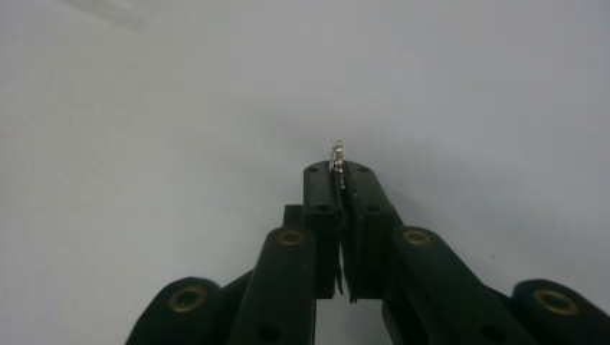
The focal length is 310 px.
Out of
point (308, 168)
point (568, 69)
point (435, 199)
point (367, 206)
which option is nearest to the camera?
point (367, 206)

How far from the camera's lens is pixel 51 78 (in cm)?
18.4

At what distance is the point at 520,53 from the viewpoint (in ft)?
0.53

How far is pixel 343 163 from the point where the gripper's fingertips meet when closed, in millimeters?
11

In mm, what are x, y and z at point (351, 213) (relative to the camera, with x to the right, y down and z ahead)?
(12, 11, 82)

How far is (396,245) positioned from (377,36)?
5.59 inches

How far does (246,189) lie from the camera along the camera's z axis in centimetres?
14.2

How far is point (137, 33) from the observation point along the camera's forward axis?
0.638ft

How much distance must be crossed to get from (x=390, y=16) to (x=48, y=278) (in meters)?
0.21

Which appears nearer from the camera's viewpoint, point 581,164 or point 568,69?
point 581,164

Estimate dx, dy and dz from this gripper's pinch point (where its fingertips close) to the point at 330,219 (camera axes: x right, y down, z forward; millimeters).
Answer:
(-2, 5, -34)

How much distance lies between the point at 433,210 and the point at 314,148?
5.9 centimetres

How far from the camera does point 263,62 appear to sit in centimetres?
17.4

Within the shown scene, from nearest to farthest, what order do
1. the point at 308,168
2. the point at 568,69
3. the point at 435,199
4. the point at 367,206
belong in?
the point at 367,206, the point at 308,168, the point at 435,199, the point at 568,69

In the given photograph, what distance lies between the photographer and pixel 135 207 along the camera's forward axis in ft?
0.47

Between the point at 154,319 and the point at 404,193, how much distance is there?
0.11 m

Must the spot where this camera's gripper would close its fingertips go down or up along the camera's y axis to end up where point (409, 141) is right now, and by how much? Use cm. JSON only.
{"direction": "up", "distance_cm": 2.1}

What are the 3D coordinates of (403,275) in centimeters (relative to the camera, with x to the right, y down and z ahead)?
(2.1, 2.1, 6.5)

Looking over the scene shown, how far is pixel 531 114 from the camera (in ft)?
0.48

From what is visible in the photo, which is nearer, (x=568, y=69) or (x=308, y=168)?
(x=308, y=168)

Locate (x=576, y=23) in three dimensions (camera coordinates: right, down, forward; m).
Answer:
(0.145, -0.079, 0.166)

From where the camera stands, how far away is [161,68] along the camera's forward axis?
0.589ft

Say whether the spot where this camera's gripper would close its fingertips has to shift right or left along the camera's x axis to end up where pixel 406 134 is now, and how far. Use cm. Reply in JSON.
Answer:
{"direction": "right", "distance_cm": 3.9}

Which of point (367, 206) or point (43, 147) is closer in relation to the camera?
point (367, 206)

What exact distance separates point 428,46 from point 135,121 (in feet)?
0.53

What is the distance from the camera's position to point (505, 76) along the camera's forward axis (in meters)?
0.15
